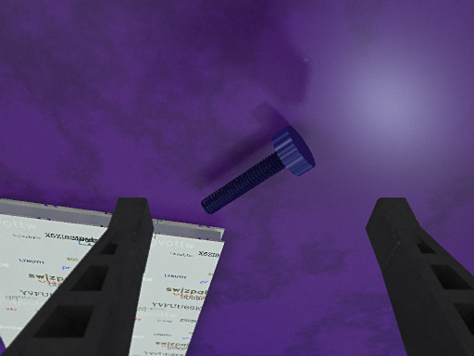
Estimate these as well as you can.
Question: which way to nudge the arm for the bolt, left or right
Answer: right

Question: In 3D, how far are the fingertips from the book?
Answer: 4.2 in

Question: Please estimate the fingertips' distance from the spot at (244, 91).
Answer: 1.8 in

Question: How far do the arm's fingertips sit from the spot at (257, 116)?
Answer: 1.7 in

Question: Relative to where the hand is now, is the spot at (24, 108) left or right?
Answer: left

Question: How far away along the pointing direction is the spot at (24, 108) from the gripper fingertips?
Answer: 1.6 in

